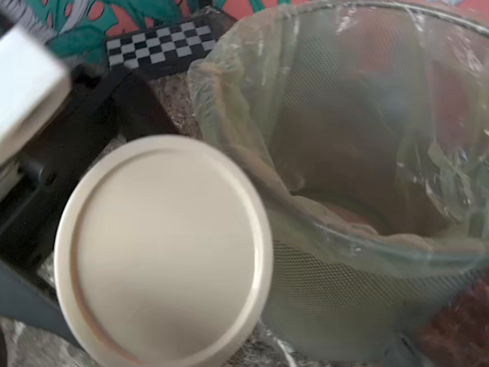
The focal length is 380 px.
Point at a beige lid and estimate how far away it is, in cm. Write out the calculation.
Pixel: (162, 241)
Edge pixels: (55, 260), (271, 260)
Size in the image = 271 - 55 = 216 px
Physical size ~ 7.9 cm
Distance = focal length * physical size / size in the image = 380 * 7.9 / 216 = 13.9 cm
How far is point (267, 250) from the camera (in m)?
0.146
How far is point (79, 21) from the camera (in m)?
0.827
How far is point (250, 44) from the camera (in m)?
0.345
